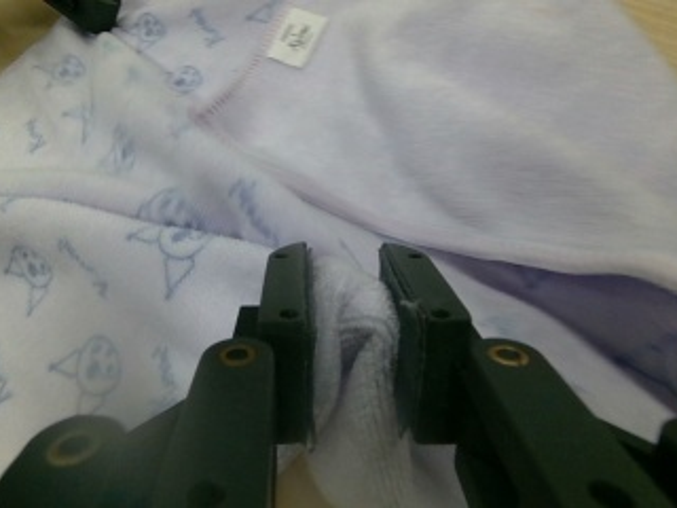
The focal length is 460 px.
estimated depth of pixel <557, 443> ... 5.6 centimetres
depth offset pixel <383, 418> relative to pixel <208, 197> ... -7.2 centimetres
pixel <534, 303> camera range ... 11.7 centimetres
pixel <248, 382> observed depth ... 6.4 centimetres
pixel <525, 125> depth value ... 14.6 centimetres
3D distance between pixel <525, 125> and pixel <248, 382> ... 12.3 centimetres
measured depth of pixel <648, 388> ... 10.0 centimetres
